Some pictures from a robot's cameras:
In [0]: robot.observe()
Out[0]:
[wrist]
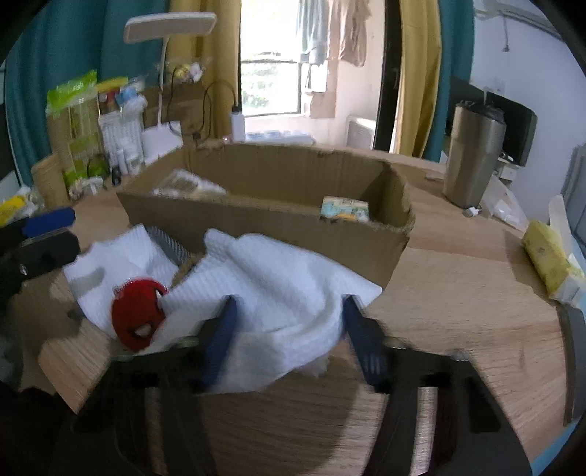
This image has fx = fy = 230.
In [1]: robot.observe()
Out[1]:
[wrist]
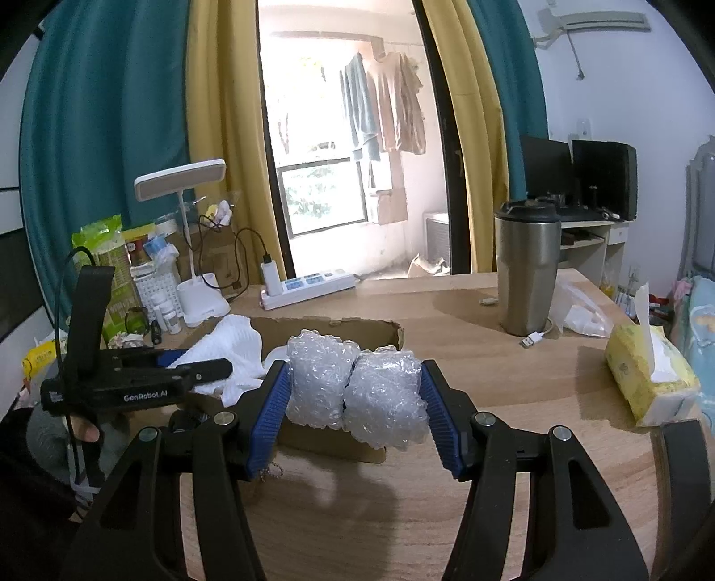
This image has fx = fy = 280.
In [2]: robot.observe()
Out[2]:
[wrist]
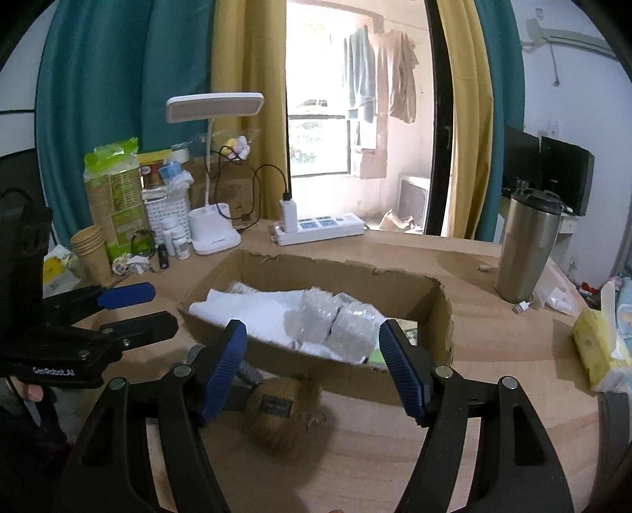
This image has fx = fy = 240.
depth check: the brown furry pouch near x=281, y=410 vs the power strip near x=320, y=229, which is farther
The power strip
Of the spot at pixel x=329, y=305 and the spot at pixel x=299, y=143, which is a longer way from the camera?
The spot at pixel x=299, y=143
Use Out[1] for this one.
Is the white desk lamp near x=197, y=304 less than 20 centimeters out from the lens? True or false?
False
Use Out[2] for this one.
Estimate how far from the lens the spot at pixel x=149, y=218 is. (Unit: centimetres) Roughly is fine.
44 centimeters
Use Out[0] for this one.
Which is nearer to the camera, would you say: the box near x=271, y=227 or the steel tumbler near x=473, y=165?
The box
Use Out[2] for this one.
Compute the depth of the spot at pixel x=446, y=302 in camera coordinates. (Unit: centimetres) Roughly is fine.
20 centimeters
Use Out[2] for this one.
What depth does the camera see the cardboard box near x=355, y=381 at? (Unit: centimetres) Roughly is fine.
17 centimeters
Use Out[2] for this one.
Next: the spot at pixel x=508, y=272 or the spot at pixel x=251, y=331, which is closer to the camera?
The spot at pixel x=251, y=331
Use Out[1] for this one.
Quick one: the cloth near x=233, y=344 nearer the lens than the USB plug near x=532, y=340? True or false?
True
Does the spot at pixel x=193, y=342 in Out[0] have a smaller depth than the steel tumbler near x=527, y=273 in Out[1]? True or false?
True
